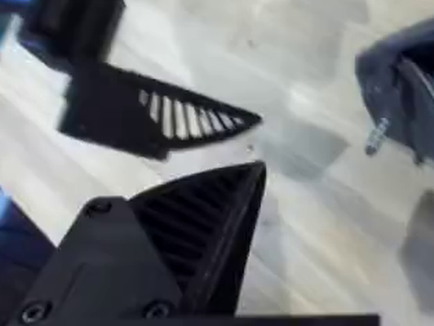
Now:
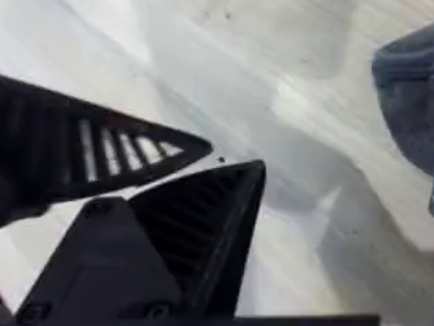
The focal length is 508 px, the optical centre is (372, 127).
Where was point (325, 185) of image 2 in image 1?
[326, 157]
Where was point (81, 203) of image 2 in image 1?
[139, 189]
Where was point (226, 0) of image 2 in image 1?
[249, 33]
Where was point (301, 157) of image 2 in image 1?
[309, 140]
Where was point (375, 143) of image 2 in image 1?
[360, 126]
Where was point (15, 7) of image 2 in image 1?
hidden
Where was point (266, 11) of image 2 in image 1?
[279, 39]
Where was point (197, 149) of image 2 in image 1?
[251, 121]
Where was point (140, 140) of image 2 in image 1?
[218, 117]
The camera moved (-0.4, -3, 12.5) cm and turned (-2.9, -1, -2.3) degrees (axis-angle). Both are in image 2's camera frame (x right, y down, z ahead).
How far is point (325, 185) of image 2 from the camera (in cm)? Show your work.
Same point in image 1: (326, 157)
Lens distortion: small
Without the rotation = (326, 157) rotated by (2.9, 1, 2.3) degrees = (334, 130)
Disparity in y = 130 − 185 = -55 px
Pixels from centre = 130 − 127 = 3 px
Depth = (focal length × move down − pixels from centre × move ahead) / disparity = (508 × (-3) − 3 × 12.5) / (-55) = (-1524 − 37.5) / (-55) = -1561.5 / (-55) = 28.4 cm
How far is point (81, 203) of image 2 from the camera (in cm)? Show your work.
Same point in image 1: (139, 189)
Lens distortion: small
Without the rotation = (139, 189) rotated by (2.9, 1, 2.3) degrees = (149, 154)
Disparity in x = 149 − 81 = 68 px
Pixels from centre = 149 − 372 = -223 px
Depth = (focal length × move right − pixels from centre × move ahead) / disparity = (508 × (-0.4) − (-223) × 12.5) / 68 = (-203.2 − (-2787.5)) / 68 = 2584.3 / 68 = 38.0 cm
